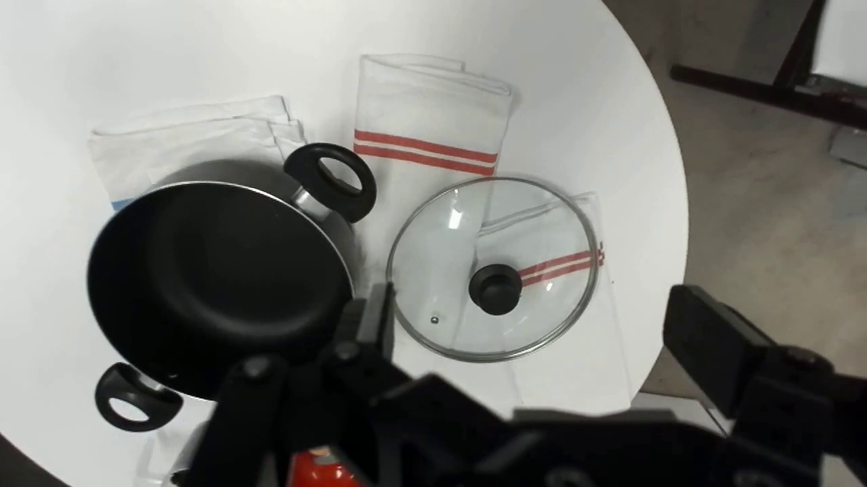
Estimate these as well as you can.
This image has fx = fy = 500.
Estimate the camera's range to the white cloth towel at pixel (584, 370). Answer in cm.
67.1
